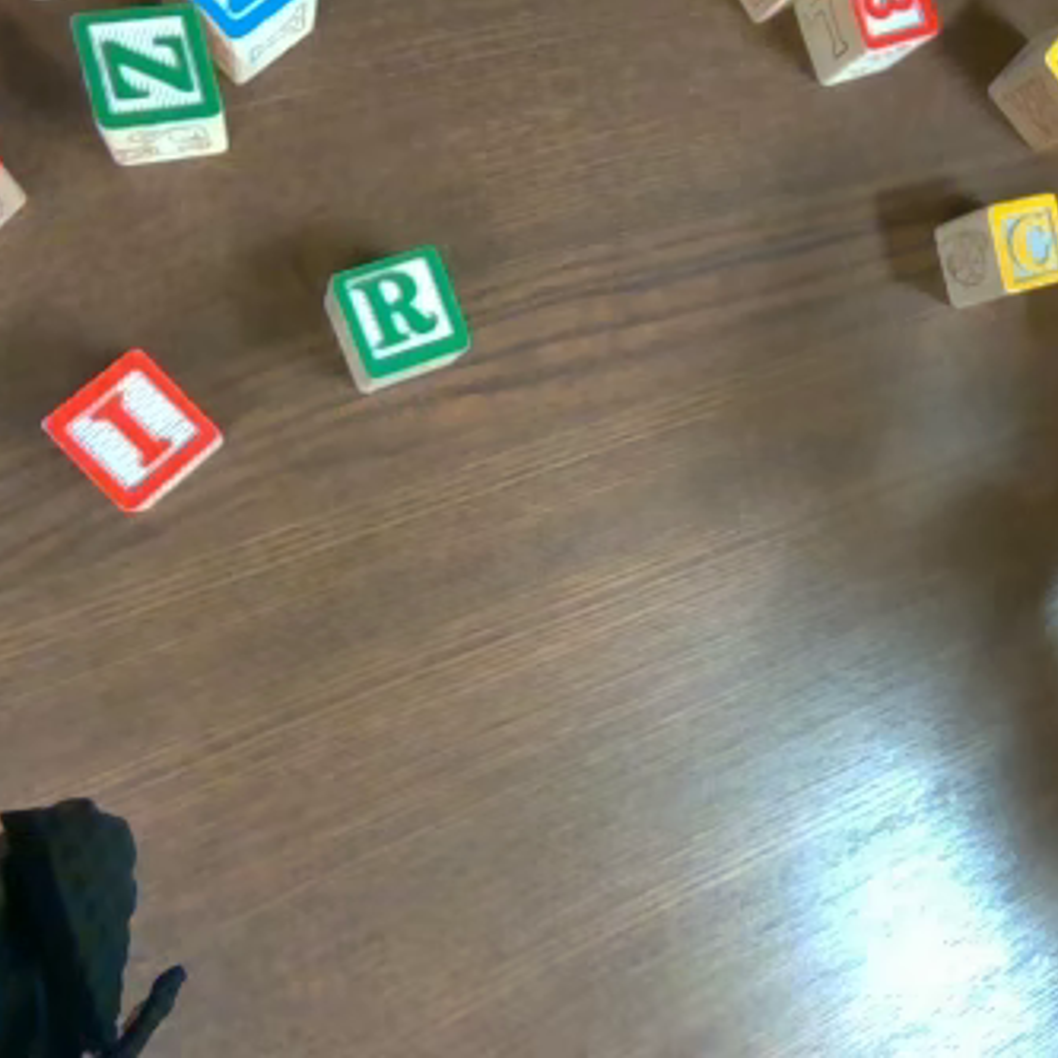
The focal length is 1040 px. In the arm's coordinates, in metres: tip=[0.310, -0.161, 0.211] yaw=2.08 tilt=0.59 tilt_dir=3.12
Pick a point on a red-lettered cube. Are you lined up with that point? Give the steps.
Red-lettered cube: at (135, 433)
Where the gripper would land: (395, 631)
Offset right in the image ≈ -0.068 m
Offset up in the image ≈ 0.053 m
Image right, in the arm's axes = (cos(yaw), sin(yaw)) = (cos(2.08), sin(2.08)) = (-0.487, 0.873)
Image up, in the arm's axes = (-sin(yaw), cos(yaw)) = (-0.873, -0.487)
Move = offset right × image right + offset up × image up = -0.068 × (-0.487, 0.873) + 0.053 × (-0.873, -0.487) = (-0.013, -0.085) m
Target = tip + move = (0.310, -0.161) + (-0.013, -0.085) = (0.297, -0.246) m
Length of the move = √((-0.013)² + (-0.085)²) = 0.086 m
Lined up (within 0.02 m)? 0.086 ≥ 0.02, so no
